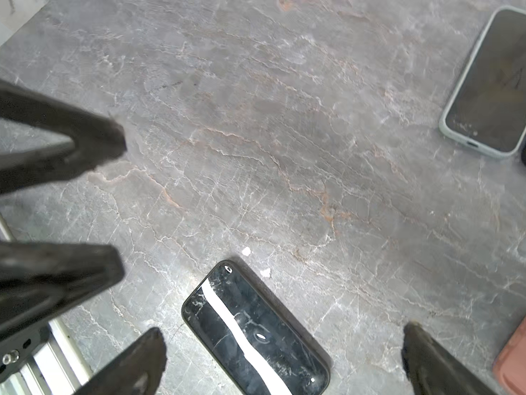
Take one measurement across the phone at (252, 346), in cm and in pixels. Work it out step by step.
Physical size ≈ 7.4 cm
Edge pixels: (226, 372), (282, 319)
Apparent size = √((282 - 226)² + (372 - 319)²) = 77 px
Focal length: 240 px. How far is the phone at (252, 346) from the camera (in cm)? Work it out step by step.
Depth = focal length × physical size / apparent size = 240 × 7.4 / 77 = 23.1 cm
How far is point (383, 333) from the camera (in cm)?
23.2
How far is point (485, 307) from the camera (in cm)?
22.5
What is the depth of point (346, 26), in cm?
29.1
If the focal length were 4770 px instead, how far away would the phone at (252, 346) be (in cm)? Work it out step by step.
Depth = focal length × physical size / apparent size = 4770 × 7.4 / 77 = 458.4 cm
